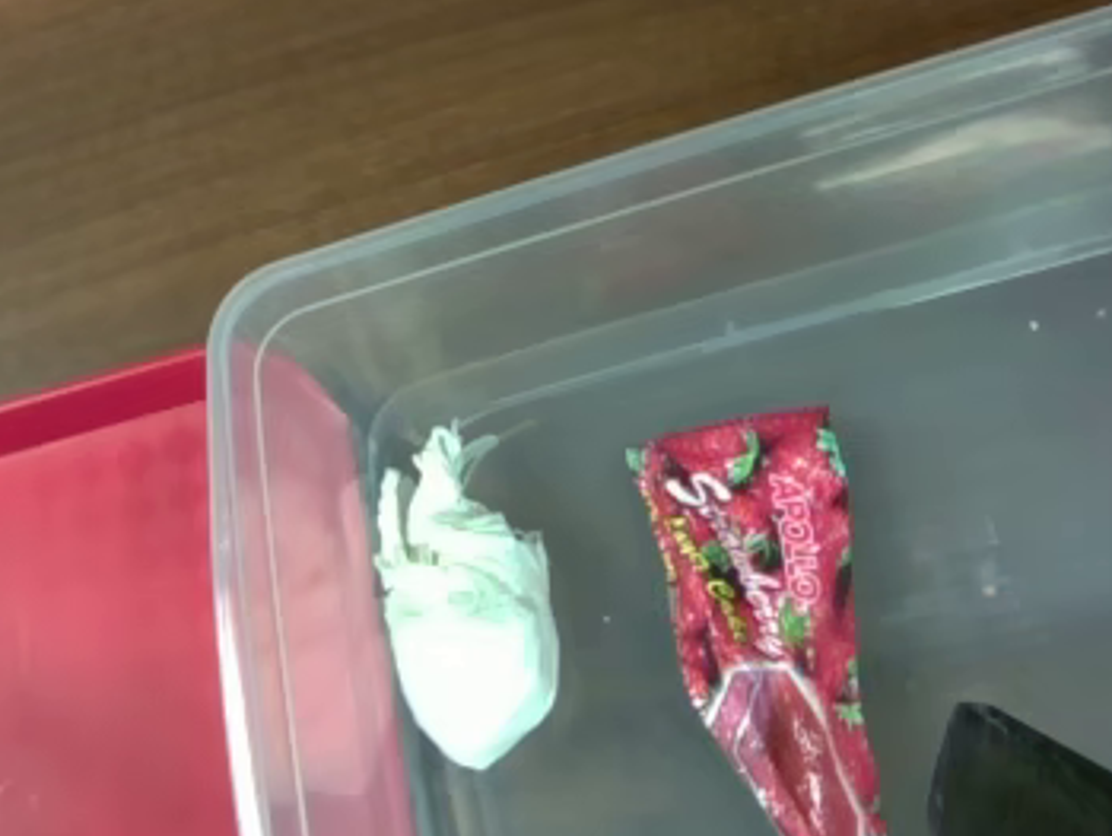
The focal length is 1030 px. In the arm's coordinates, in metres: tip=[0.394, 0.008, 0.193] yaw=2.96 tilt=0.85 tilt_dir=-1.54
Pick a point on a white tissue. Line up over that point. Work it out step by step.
White tissue: at (459, 564)
Spot straight below the gripper: (612, 785)
Gap right in the image: about -0.035 m
Gap up in the image: about 0.054 m
Image right, in the arm's axes = (cos(yaw), sin(yaw)) = (cos(2.96), sin(2.96)) = (-0.984, 0.181)
Image up, in the arm's axes = (-sin(yaw), cos(yaw)) = (-0.181, -0.984)
Move = gap right * image right + gap up * image up = -0.035 * (-0.984, 0.181) + 0.054 * (-0.181, -0.984) = (0.025, -0.059) m
Target = tip + move = (0.394, 0.008) + (0.025, -0.059) = (0.419, -0.051) m
Length of the move = sqrt(0.025^2 + (-0.059)^2) = 0.064 m
Lined up already (within 0.02 m)? 0.064 >= 0.02, so no
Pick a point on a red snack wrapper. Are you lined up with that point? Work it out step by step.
Red snack wrapper: at (741, 481)
Spot straight below the gripper: (612, 785)
Gap right in the image: about 0.041 m
Gap up in the image: about 0.078 m
Image right, in the arm's axes = (cos(yaw), sin(yaw)) = (cos(2.96), sin(2.96)) = (-0.984, 0.181)
Image up, in the arm's axes = (-sin(yaw), cos(yaw)) = (-0.181, -0.984)
Move = gap right * image right + gap up * image up = 0.041 * (-0.984, 0.181) + 0.078 * (-0.181, -0.984) = (-0.054, -0.069) m
Target = tip + move = (0.394, 0.008) + (-0.054, -0.069) = (0.340, -0.061) m
Length of the move = sqrt((-0.054)^2 + (-0.069)^2) = 0.088 m
Lined up (within 0.02 m)? 0.088 >= 0.02, so no
